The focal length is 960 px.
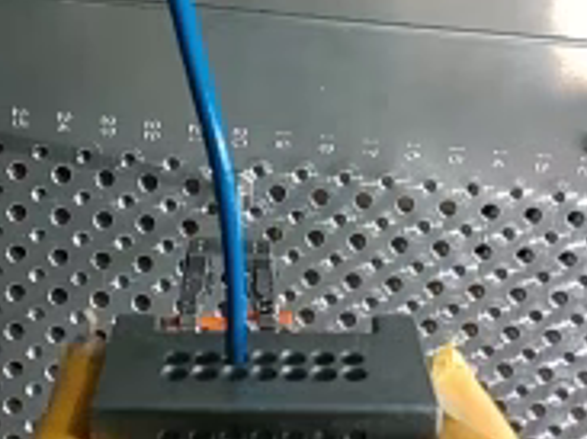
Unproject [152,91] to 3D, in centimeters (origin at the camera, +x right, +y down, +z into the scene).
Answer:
(-6.3, -5.8, 43.2)

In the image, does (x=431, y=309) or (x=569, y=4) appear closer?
(x=569, y=4)

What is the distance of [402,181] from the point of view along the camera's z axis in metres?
0.45

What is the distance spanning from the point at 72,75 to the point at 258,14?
3.42 inches

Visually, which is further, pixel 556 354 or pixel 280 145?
pixel 556 354

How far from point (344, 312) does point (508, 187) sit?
0.10 meters

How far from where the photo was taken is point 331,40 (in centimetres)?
42.9

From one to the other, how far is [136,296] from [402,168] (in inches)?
5.50

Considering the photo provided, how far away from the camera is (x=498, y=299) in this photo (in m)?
0.47

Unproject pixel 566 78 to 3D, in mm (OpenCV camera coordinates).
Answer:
(122, -63, 440)

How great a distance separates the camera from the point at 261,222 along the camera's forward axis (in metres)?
0.45

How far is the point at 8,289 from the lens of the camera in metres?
0.45

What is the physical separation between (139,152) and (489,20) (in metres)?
0.17

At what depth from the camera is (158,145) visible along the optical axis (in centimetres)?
43.9

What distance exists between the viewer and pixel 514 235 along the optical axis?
46.0 cm

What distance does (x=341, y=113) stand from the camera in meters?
0.44

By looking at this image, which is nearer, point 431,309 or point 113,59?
point 113,59
